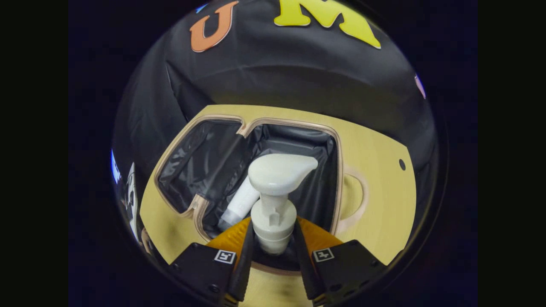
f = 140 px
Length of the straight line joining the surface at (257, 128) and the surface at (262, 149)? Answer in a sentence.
It comes to 6.7 centimetres.

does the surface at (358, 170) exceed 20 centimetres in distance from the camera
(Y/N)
Y

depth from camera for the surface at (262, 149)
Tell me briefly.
37.1 centimetres or so.

